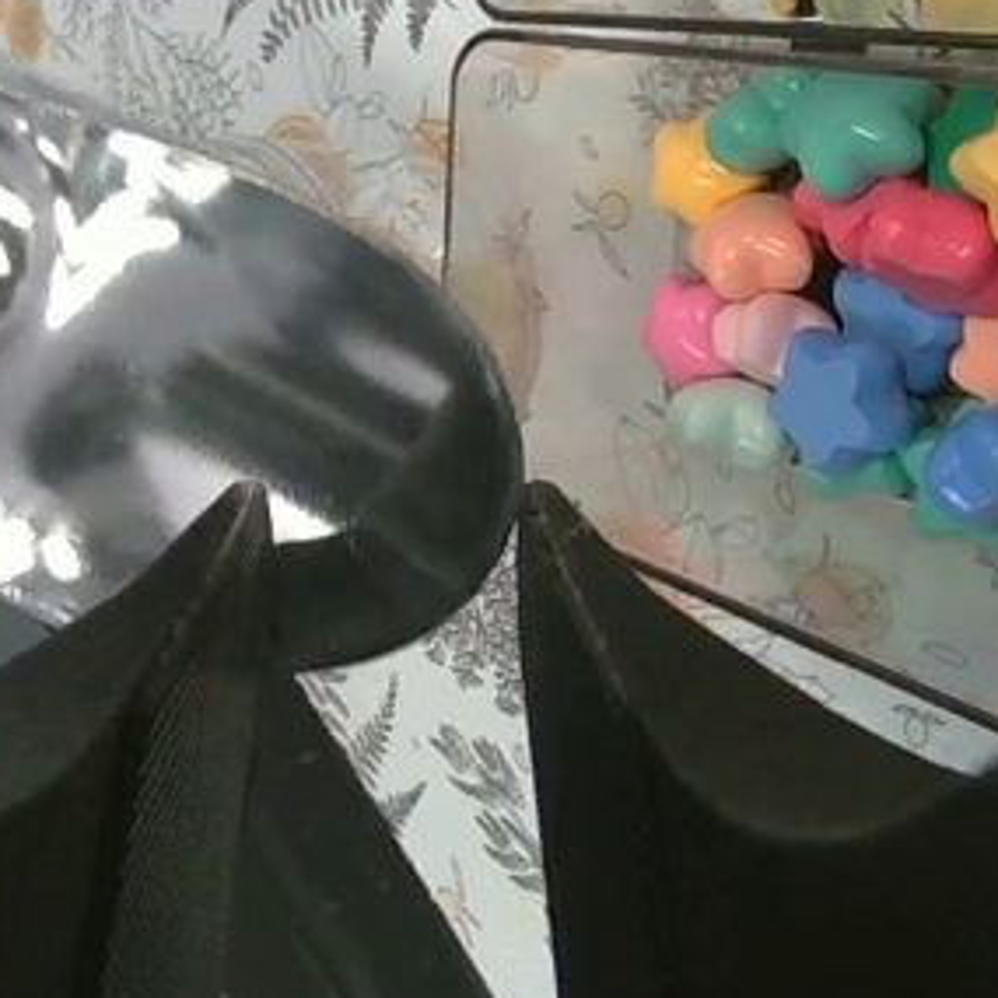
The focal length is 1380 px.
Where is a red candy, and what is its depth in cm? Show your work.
Pixel: (912, 236)
Edge pixels: (890, 280), (934, 193)
Size in the image = sqrt((934 - 890)^2 + (280 - 193)^2) = 97 px
Physical size ≈ 1.4 cm
Distance = focal length * physical size / size in the image = 1380 * 1.4 / 97 = 19.9 cm
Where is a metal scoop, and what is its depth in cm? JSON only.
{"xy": [1, 313], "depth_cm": 16.4}
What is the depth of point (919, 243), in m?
0.198
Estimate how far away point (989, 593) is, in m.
0.228
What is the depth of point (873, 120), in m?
0.209
